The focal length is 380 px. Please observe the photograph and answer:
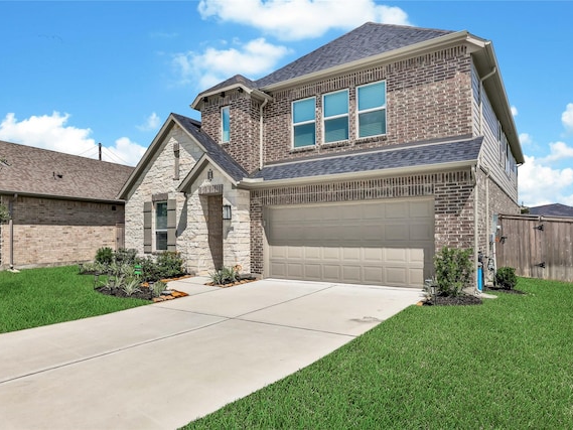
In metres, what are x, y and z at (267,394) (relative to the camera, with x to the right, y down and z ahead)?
(-0.20, 1.82, 3.81)

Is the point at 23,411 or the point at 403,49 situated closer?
the point at 23,411

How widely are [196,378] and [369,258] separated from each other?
7.50 m

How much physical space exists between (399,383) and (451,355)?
1225mm

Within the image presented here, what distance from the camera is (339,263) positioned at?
11.5m

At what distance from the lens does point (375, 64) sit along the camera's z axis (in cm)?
1190

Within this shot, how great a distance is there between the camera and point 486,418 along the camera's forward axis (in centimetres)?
335

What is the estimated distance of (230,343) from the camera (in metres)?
5.62

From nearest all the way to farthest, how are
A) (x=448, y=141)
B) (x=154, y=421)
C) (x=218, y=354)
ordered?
(x=154, y=421), (x=218, y=354), (x=448, y=141)

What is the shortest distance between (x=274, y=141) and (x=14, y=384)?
1118 cm

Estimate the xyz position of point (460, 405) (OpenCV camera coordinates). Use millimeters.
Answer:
(1637, 1791, 3563)

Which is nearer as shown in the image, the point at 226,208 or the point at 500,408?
the point at 500,408

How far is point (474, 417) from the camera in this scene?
3362 millimetres

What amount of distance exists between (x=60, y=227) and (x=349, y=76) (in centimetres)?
1504

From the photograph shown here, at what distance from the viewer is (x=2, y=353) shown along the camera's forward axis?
17.5 ft

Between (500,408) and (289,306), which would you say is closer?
(500,408)

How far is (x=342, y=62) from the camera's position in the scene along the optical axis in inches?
494

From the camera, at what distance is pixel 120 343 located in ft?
18.8

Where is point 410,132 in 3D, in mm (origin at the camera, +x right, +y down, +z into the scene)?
(3722, -2485, 11373)

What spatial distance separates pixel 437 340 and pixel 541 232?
921 cm

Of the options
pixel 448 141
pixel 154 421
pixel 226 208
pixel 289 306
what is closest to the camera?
pixel 154 421

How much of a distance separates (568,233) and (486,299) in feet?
18.1

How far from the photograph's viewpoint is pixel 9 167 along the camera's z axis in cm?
1733
